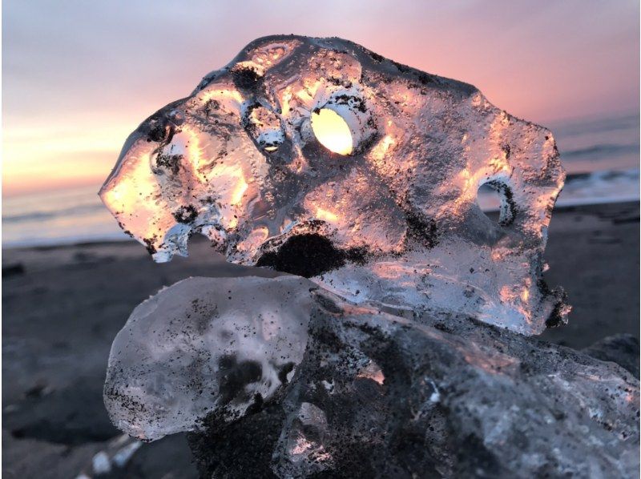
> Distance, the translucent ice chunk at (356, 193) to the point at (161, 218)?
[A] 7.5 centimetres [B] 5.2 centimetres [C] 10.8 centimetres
[C]
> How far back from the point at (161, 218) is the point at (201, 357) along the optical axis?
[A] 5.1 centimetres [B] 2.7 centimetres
[A]
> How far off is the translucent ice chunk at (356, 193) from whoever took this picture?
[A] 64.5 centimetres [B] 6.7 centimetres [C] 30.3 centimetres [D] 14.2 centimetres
[C]
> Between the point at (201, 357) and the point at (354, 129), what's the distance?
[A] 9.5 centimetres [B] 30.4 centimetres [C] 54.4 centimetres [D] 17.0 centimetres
[D]
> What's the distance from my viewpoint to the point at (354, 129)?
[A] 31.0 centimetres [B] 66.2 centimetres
[A]
